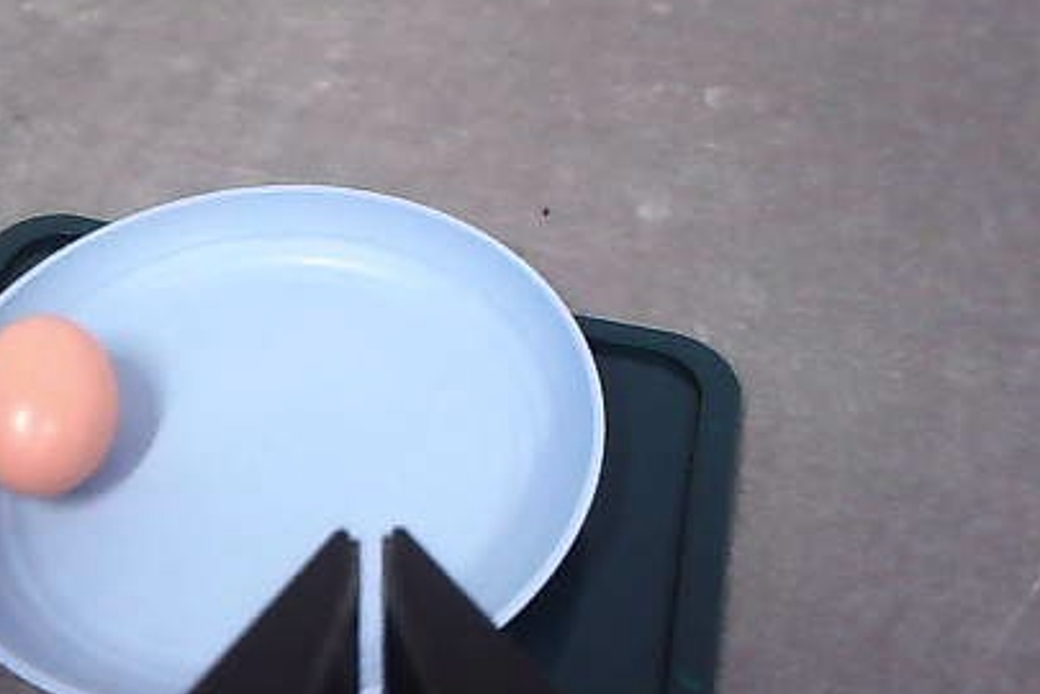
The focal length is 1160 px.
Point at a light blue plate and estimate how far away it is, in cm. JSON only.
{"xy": [340, 358], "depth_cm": 37.7}
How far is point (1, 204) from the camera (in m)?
0.450
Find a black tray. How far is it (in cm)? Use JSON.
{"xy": [620, 628], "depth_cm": 31.4}
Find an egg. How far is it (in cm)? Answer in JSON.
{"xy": [39, 397], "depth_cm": 32.3}
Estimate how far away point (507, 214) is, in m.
0.444
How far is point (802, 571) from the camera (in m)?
0.331
